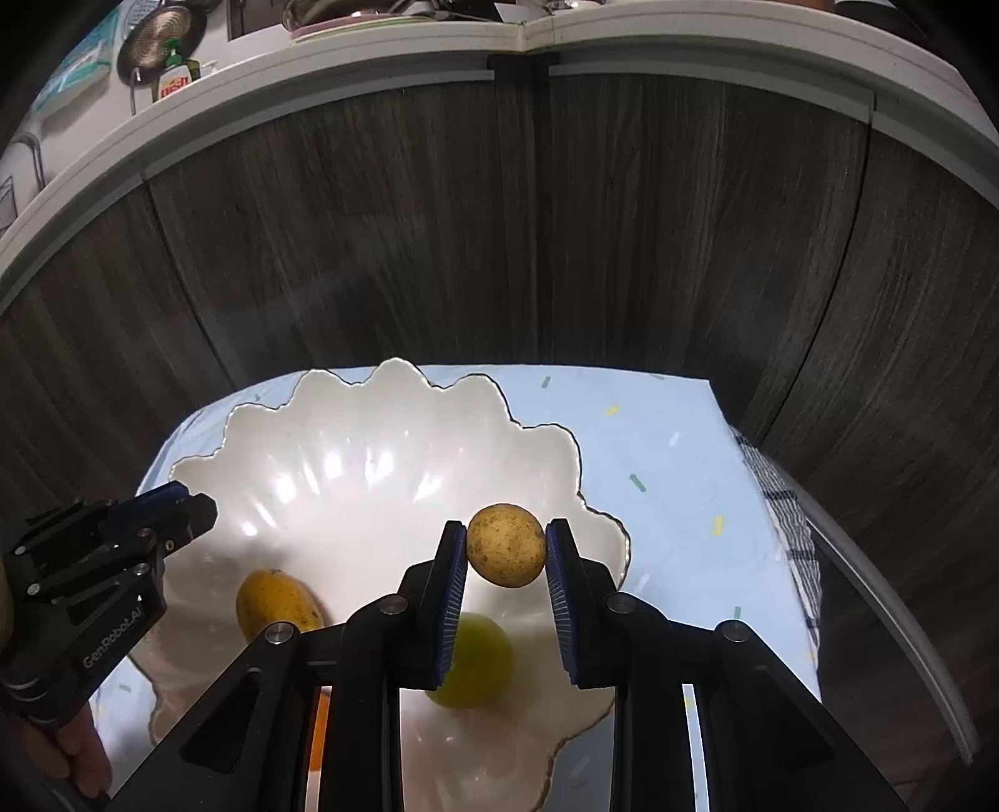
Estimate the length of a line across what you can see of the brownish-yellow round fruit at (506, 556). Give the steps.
Physical span ≈ 2.6 cm
Opposite edges: (506, 503), (506, 587)
Span in the image = 587 - 503 = 84 px
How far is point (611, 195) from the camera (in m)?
0.334
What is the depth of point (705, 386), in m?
0.296
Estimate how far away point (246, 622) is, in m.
0.152
